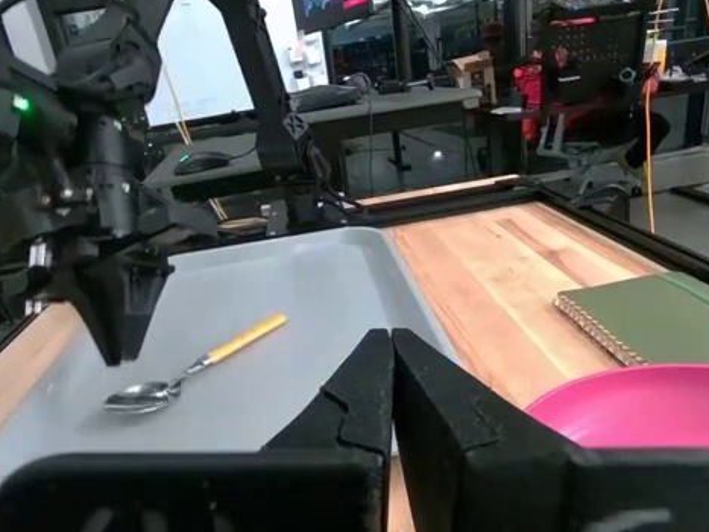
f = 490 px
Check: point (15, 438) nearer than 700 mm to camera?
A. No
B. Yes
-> B
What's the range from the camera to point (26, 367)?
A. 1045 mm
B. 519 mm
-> B
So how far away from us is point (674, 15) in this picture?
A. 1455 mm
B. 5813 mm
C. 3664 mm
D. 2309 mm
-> D
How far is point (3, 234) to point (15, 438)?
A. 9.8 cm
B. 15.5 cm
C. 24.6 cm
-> B
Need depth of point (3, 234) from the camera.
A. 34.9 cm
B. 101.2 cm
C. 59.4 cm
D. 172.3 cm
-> A
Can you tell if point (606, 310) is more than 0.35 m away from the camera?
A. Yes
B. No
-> A
